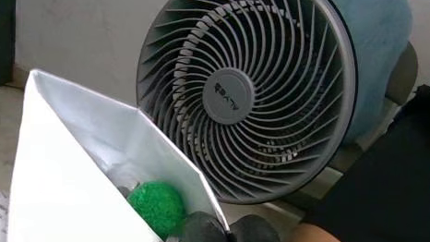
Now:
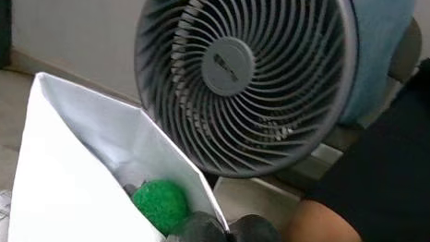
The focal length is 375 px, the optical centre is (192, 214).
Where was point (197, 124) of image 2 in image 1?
[197, 148]
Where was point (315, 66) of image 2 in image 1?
[314, 97]
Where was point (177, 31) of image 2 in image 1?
[179, 60]
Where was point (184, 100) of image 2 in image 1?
[185, 125]
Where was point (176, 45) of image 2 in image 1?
[178, 72]
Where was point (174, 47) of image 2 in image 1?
[176, 75]
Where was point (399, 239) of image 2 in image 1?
out of view
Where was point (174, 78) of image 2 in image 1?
[176, 104]
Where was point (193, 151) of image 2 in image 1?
hidden
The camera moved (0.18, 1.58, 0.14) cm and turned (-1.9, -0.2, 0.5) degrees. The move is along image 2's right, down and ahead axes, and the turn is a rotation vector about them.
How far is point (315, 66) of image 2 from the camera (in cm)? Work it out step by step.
Match in image 1: (314, 97)
Lens distortion: small
Corrected for the turn = (314, 97) rotated by (1.9, 0.2, -0.5) degrees = (316, 82)
Shift in y = 82 - 66 = 16 px
Pixels from centre = 82 - 214 = -132 px
Depth = (focal length · move down - pixels from centre · move ahead) / shift = (375 · 1.58 - (-132) · 0.14) / 16 = (592.5 - (-18.48)) / 16 = 610.98 / 16 = 38.2 cm
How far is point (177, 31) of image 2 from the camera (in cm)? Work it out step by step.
Match in image 1: (179, 60)
Lens distortion: small
Corrected for the turn = (179, 60) rotated by (1.9, 0.2, -0.5) degrees = (179, 45)
Shift in y = 45 - 31 = 14 px
Pixels from centre = 45 - 214 = -169 px
Depth = (focal length · move down - pixels from centre · move ahead) / shift = (375 · 1.58 - (-169) · 0.14) / 14 = (592.5 - (-23.66)) / 14 = 616.16 / 14 = 44.0 cm
